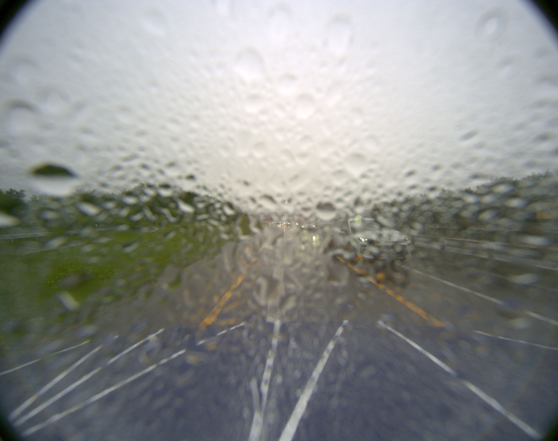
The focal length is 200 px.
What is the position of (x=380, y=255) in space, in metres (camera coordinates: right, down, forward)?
(3.55, 1.17, 6.94)

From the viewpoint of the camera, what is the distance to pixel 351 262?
7.57m

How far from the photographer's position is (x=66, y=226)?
24.7m

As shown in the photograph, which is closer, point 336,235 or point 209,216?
point 336,235

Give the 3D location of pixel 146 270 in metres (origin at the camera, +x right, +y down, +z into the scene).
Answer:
(-4.51, 1.60, 6.63)

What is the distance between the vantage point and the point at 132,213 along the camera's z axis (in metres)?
56.7

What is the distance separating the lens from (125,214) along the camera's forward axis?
194ft

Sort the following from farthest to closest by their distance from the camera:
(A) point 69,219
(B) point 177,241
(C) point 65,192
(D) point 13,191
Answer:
1. (C) point 65,192
2. (A) point 69,219
3. (D) point 13,191
4. (B) point 177,241

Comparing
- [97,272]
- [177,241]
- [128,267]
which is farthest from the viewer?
[177,241]

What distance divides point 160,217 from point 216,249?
175 feet

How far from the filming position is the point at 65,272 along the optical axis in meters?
6.95

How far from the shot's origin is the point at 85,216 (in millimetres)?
30098

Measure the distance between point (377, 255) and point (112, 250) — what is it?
43.0 ft

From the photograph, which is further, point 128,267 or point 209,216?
point 209,216

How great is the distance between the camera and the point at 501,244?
37.1ft

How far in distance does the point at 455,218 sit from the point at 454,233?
36957mm

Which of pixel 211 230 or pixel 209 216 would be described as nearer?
pixel 211 230

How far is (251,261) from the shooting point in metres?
8.19

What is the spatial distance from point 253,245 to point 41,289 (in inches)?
376

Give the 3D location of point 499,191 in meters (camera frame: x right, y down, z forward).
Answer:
(37.90, -5.39, 33.79)

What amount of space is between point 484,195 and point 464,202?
464 cm

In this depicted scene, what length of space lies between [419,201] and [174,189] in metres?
80.2

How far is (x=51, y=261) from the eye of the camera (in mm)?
8476
